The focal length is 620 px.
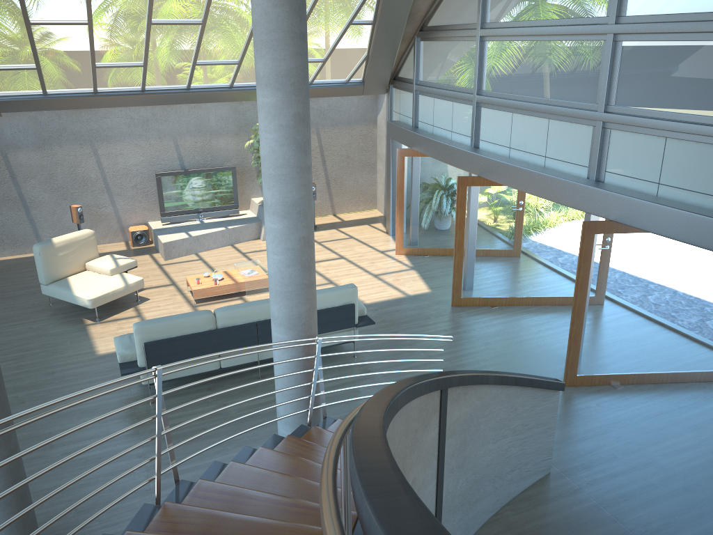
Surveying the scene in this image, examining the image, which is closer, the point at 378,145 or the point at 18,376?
the point at 18,376

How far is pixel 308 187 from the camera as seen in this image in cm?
463

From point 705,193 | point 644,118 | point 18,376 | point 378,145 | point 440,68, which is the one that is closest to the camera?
point 705,193

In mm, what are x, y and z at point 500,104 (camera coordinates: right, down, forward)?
(1929, -2181, 8284)

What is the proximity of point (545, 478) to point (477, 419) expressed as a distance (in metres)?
1.59

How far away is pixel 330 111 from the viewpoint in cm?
1341

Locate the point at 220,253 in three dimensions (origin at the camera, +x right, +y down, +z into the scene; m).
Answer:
(-2.58, -0.26, 11.71)

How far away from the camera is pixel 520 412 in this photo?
508 centimetres

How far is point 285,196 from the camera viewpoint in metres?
4.55

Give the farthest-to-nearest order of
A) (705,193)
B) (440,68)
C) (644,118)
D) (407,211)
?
1. (407,211)
2. (440,68)
3. (644,118)
4. (705,193)

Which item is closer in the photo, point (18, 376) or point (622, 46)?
point (622, 46)

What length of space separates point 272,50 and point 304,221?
124 centimetres

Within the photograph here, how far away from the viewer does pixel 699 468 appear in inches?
226

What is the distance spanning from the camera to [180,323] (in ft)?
22.2

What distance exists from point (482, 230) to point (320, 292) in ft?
9.18

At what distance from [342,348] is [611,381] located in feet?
10.7

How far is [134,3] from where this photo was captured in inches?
321

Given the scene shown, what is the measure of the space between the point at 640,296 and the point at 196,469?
498 cm

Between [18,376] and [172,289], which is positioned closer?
[18,376]

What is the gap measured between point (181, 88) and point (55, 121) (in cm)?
253

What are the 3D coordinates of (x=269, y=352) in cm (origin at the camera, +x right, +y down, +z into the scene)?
(-104, 101, 737)

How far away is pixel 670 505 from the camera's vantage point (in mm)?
5300

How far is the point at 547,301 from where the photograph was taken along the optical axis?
30.4 feet
